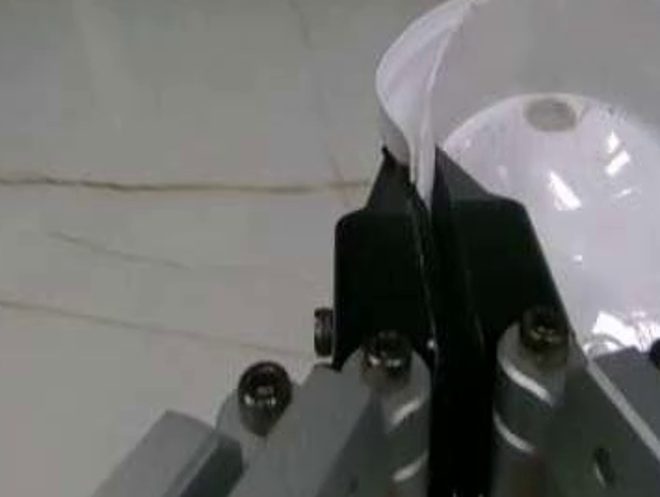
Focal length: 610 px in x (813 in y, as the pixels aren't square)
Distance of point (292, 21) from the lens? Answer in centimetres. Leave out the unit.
54.7
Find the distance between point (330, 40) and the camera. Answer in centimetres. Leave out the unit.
50.9
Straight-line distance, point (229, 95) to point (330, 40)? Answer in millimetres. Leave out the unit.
98
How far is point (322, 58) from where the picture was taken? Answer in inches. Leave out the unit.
19.1
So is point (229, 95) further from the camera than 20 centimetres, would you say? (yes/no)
yes
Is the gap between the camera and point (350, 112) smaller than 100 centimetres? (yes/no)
yes
